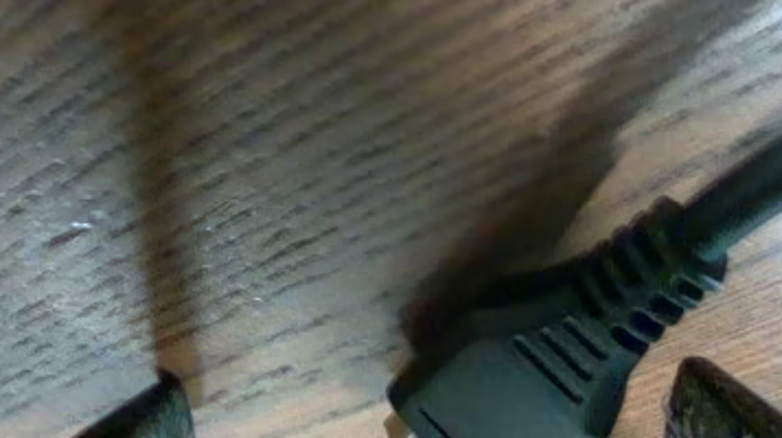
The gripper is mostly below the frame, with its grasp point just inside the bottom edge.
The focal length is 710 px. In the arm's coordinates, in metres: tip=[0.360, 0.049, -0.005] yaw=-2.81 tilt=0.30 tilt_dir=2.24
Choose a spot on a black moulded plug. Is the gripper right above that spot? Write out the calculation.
Black moulded plug: at (529, 384)
Where the gripper would land: (430, 433)
Offset right in the picture: about 0.011 m
Offset up in the picture: about 0.016 m
Picture right, in the arm's axes = (cos(yaw), sin(yaw)) = (cos(-2.81), sin(-2.81)) = (-0.946, -0.326)
Picture up, in the arm's axes = (-sin(yaw), cos(yaw)) = (0.326, -0.946)
Move = offset right * picture right + offset up * picture up = 0.011 * (-0.946, -0.326) + 0.016 * (0.326, -0.946) = (-0.005, -0.019) m
Goal = tip + move = (0.360, 0.049) + (-0.005, -0.019) = (0.355, 0.030) m
Distance to move = sqrt((-0.005)^2 + (-0.019)^2) = 0.01965 m
Lined up (within 0.02 m)? 0.01965 < 0.02, so yes
